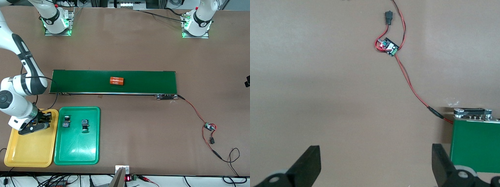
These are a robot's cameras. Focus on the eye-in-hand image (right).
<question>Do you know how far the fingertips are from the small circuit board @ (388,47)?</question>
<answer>16.3in</answer>
